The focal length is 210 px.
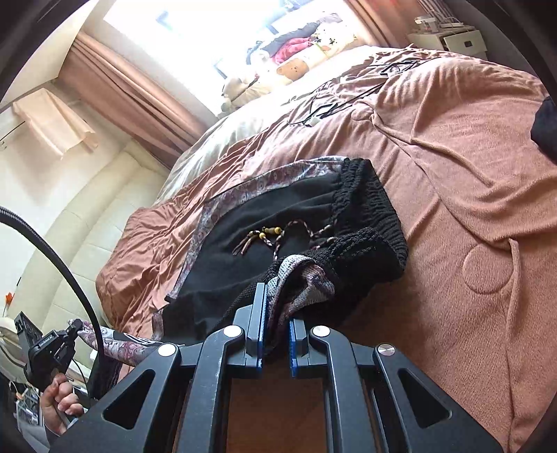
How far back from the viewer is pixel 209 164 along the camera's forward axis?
94.3 cm

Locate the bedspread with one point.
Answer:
(469, 181)

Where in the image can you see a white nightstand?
(453, 35)

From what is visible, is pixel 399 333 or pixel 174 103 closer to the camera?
pixel 399 333

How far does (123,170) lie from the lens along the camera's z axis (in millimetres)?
1337

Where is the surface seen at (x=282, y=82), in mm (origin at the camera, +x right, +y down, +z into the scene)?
(27, -962, 1143)

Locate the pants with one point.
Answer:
[264, 208]

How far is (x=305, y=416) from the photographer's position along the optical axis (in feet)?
0.504

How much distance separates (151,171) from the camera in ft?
5.124

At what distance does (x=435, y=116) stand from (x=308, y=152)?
27.6cm

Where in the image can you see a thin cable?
(356,99)

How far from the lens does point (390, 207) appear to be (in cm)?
22.5

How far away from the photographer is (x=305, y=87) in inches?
32.76

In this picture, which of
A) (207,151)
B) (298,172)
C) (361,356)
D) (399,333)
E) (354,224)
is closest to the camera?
(361,356)

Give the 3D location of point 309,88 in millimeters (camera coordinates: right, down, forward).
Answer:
(132, -634, 789)

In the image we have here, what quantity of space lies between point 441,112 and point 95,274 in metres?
1.375

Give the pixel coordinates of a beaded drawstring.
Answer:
[275, 236]

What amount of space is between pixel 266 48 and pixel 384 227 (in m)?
1.578

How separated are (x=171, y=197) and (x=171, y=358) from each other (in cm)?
114.2

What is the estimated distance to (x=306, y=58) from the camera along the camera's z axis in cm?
103.0

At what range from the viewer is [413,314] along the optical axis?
0.167m

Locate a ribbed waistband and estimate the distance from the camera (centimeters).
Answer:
(369, 208), 23.2 centimeters

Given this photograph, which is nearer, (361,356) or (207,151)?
(361,356)
